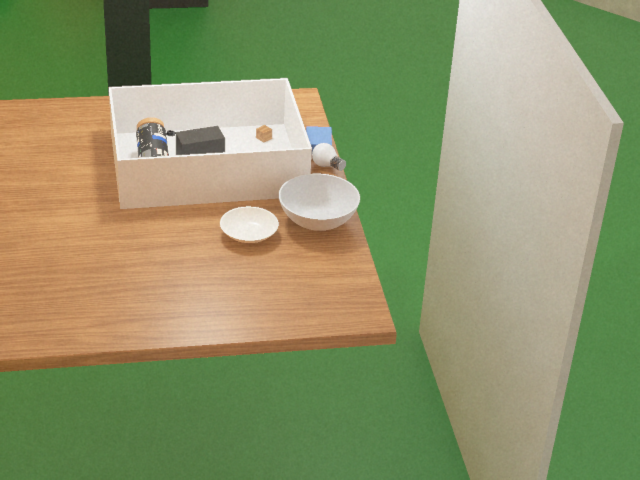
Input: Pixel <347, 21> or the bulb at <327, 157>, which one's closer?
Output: the bulb at <327, 157>
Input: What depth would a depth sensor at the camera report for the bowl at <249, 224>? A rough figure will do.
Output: 9 feet
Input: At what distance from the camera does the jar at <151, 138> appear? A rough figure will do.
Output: 9 feet
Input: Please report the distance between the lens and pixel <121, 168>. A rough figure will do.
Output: 9 feet
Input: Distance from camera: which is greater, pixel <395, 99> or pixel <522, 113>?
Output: pixel <395, 99>
